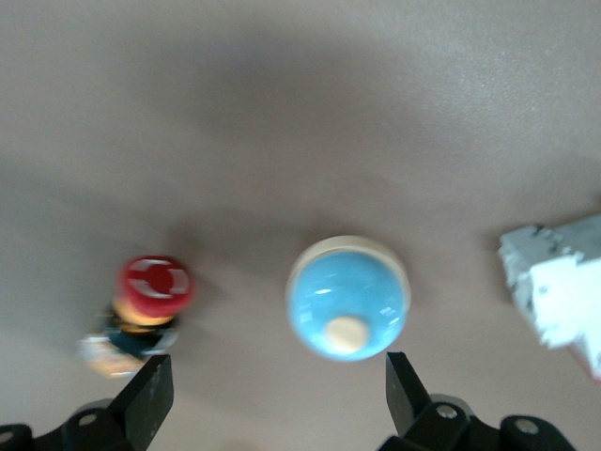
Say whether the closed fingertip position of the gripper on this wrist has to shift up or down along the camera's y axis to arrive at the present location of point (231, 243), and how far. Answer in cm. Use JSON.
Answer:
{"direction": "up", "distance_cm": 5.0}

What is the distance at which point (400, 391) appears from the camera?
0.406ft

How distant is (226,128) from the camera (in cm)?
17.8

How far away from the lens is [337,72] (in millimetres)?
162

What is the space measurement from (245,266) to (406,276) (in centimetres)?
8.9

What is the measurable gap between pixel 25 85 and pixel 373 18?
0.574 feet

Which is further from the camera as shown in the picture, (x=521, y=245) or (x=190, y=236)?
(x=190, y=236)

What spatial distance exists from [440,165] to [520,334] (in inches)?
4.24

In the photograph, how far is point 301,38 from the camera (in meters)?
0.158

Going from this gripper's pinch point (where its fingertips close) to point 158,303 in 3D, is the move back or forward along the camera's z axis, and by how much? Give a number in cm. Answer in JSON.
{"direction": "forward", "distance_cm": 2.7}

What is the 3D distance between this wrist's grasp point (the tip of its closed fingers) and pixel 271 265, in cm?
5.6

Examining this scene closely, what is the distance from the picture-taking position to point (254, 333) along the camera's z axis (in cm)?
22.5

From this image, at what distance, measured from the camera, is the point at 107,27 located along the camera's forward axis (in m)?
0.168

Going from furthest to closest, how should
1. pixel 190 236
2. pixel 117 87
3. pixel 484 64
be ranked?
pixel 190 236 → pixel 117 87 → pixel 484 64

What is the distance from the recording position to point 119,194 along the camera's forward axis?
0.201 meters

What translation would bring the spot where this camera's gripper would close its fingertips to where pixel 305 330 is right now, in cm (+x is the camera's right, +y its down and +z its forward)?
(1.2, -0.9, 1.4)

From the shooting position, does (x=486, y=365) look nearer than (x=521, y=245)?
No

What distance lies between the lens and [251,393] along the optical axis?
9.63 inches

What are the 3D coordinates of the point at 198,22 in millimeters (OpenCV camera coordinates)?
(-47, -92, 162)

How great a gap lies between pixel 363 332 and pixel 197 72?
0.471 ft

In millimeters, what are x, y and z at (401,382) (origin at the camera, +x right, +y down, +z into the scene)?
(34, 53, 123)

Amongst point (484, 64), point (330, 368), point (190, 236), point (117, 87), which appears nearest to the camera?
point (484, 64)

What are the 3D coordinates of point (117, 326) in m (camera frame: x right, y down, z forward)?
(-0.106, 0.057, 0.207)

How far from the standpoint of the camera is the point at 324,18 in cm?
15.4

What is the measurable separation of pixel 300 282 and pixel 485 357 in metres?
0.120

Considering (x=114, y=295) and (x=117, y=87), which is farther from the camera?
(x=114, y=295)

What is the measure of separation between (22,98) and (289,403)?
23.7 cm
